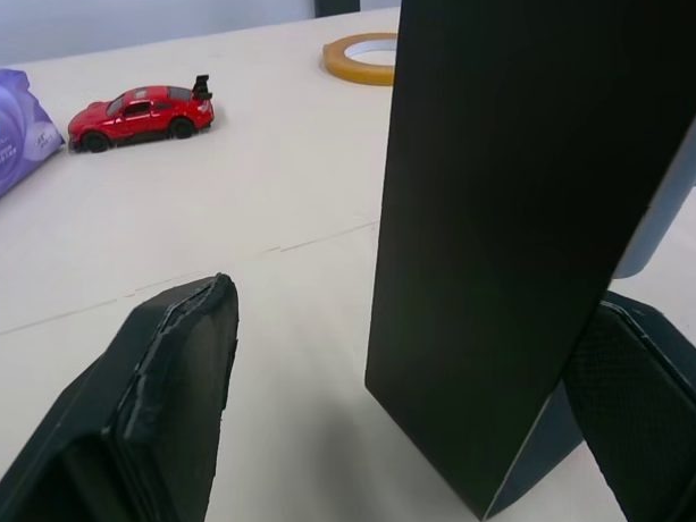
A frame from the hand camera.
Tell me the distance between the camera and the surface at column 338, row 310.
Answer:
Its depth is about 18.6 centimetres.
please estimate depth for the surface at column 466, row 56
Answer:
I'd estimate 7.4 centimetres.
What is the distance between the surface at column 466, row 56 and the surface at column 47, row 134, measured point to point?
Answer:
Roughly 31.7 centimetres.
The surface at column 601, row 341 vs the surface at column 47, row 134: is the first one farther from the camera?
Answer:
no
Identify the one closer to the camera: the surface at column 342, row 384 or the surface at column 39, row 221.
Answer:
the surface at column 342, row 384
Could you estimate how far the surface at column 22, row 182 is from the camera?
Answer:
Around 28.7 centimetres.
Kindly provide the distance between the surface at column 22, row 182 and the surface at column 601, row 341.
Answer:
roughly 33.6 centimetres
